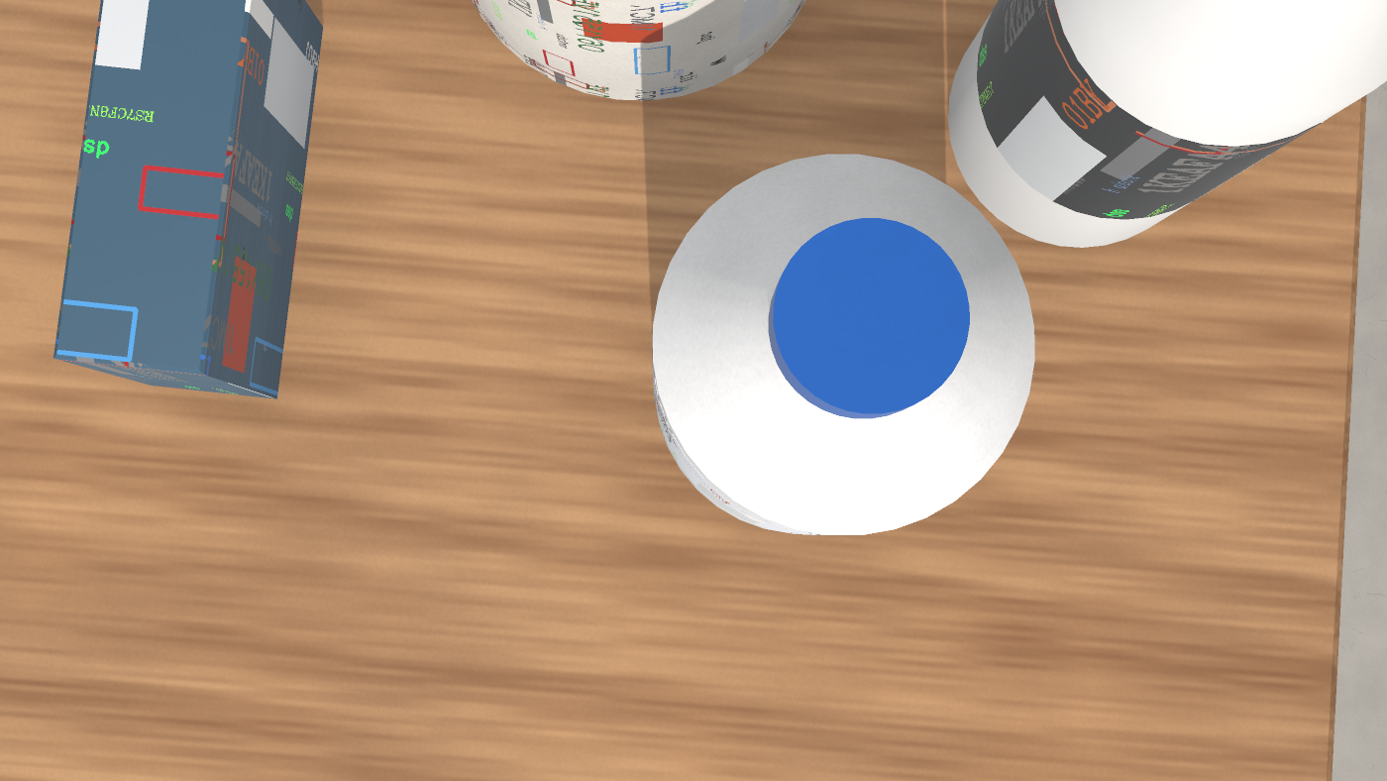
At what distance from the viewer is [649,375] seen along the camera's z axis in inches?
16.83

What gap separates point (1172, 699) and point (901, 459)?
14.5cm

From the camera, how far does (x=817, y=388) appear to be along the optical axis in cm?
28.5

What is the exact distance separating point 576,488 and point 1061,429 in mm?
111

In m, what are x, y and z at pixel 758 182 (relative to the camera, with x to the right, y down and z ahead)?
(0.011, -0.036, 0.329)

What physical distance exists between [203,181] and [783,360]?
0.437 feet

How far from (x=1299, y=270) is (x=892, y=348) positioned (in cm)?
18.3

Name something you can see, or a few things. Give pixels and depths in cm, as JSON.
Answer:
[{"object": "bottle", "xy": [840, 347], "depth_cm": 28.6}]

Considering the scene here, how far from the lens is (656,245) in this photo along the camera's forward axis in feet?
1.410

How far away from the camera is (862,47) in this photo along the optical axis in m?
0.434

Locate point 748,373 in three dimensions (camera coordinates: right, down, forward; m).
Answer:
(0.009, -0.003, 0.309)

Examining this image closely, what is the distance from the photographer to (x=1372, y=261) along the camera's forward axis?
1105 mm

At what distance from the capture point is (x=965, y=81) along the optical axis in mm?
409

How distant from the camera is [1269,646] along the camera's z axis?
1.396 ft

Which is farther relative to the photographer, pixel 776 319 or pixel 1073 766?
pixel 1073 766

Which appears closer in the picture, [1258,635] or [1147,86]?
[1147,86]

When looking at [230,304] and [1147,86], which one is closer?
[1147,86]

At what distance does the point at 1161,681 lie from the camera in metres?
0.424
